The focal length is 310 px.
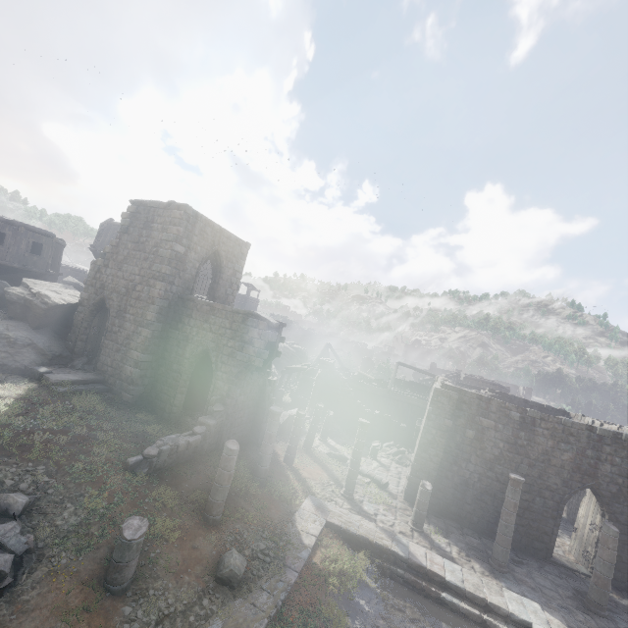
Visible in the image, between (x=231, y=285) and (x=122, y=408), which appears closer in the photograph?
(x=122, y=408)

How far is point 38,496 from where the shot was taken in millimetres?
8641

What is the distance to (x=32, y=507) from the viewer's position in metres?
8.35

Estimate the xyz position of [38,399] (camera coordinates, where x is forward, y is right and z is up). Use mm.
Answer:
(12508, -10964, -3420)

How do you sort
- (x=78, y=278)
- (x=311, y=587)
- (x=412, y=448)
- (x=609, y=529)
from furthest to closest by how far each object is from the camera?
(x=78, y=278) > (x=412, y=448) > (x=609, y=529) > (x=311, y=587)

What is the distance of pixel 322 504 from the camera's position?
1409 cm

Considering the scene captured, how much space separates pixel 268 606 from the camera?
850 cm

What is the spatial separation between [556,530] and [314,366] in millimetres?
25516

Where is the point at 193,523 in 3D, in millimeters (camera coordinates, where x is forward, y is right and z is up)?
(10172, -3894, -6787)

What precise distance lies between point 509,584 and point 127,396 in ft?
61.4

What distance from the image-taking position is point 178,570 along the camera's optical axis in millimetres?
8539

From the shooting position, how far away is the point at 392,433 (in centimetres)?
2738

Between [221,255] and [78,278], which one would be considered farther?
[78,278]

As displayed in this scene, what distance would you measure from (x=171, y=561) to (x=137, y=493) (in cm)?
242

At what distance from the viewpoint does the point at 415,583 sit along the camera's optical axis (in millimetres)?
11625

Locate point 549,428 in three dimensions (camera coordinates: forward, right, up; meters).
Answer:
(16.05, 12.06, -5.84)

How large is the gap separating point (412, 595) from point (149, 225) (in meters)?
20.0

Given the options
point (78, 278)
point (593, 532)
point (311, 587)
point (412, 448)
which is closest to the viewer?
point (311, 587)

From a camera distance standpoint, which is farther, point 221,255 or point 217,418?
point 221,255

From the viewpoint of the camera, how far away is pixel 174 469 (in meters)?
11.9

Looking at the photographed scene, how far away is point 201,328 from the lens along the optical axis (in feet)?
52.5

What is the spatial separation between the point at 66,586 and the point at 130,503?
260 cm

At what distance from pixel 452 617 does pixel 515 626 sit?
2.21m
